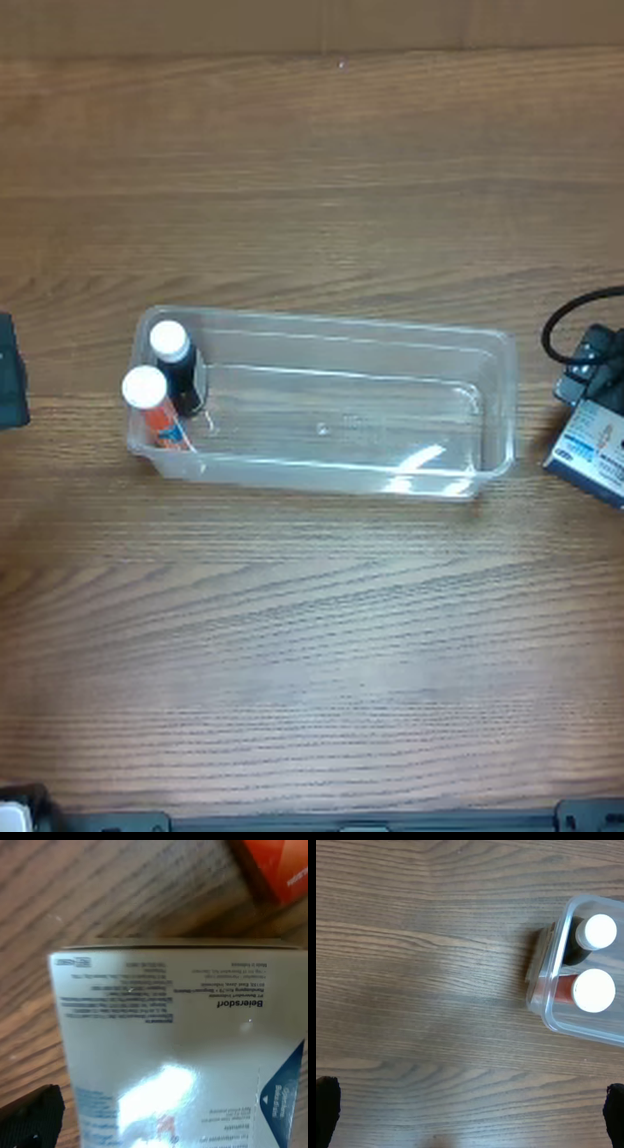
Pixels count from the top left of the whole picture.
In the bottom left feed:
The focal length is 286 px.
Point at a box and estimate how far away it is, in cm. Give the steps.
Location: (178, 1058)
Opposite edges: (64, 1047), (303, 1047)
Apparent size = 303 - 64 = 239 px
Real size: about 7.8 cm
Distance from the camera = focal length * real size / apparent size = 286 * 7.8 / 239 = 9.3 cm
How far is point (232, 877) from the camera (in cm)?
10.9
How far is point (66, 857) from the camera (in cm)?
10.9
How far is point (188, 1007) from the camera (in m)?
0.088
